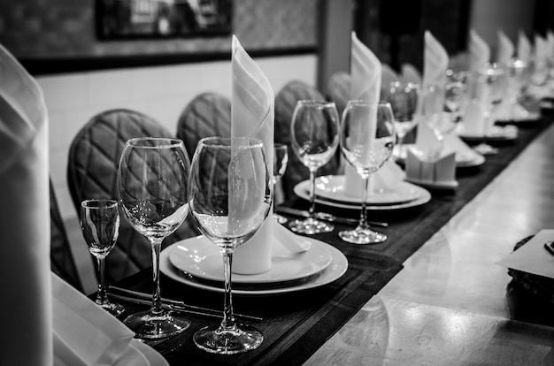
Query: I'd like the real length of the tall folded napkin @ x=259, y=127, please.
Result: Approximately 30 cm.
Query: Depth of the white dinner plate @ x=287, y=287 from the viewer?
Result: Approximately 143 cm.
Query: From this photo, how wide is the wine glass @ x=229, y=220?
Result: Approximately 8 cm.
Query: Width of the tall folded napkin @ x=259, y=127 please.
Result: Approximately 5 cm.
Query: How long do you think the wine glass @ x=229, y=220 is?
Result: Approximately 24 cm.
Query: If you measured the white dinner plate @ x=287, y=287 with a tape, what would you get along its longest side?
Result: Approximately 24 cm.
